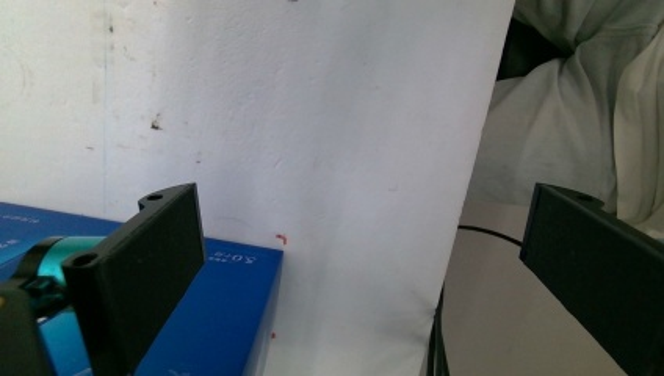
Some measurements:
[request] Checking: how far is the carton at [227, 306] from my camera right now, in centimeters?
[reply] 20.6 cm.
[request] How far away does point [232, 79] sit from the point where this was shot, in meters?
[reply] 0.260 m.
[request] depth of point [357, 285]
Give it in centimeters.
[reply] 29.9 cm.
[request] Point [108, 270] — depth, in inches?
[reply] 2.4 in.
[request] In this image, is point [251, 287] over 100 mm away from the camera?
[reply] Yes.
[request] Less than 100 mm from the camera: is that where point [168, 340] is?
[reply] No.
